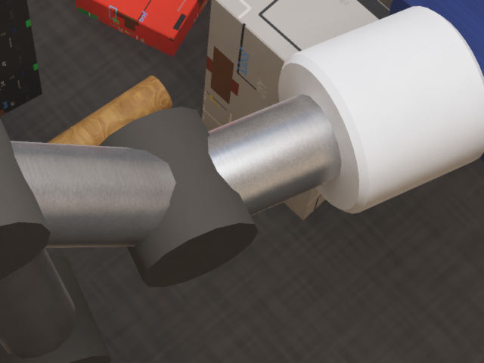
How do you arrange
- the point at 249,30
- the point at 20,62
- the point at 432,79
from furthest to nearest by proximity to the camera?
the point at 20,62 → the point at 249,30 → the point at 432,79

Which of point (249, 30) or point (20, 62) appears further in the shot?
point (20, 62)

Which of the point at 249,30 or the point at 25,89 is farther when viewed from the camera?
the point at 25,89

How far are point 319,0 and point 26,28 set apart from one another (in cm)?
18.5

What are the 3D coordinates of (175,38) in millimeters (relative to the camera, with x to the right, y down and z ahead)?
(-44, -95, 879)

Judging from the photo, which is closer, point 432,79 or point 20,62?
point 432,79

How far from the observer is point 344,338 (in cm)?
82.9

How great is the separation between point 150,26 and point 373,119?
1.186 ft

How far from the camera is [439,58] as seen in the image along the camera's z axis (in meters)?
0.558

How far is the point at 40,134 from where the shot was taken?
87.1cm

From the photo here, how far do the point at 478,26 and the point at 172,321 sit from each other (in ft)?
1.062

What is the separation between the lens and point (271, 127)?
553mm

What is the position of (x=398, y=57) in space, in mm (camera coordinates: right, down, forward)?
(65, -52, 555)

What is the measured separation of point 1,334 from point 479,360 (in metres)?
0.349

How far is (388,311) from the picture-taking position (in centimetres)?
83.8

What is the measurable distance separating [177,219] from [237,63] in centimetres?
25.6

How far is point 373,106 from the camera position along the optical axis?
545 mm

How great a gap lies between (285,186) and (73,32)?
0.386m

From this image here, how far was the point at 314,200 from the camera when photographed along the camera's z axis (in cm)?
84.2

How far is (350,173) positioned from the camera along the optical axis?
0.559m

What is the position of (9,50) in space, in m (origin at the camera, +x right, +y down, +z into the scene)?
(-0.141, -0.080, 0.808)

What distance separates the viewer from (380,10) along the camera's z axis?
2.400 feet

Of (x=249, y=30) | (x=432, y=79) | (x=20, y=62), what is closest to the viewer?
(x=432, y=79)
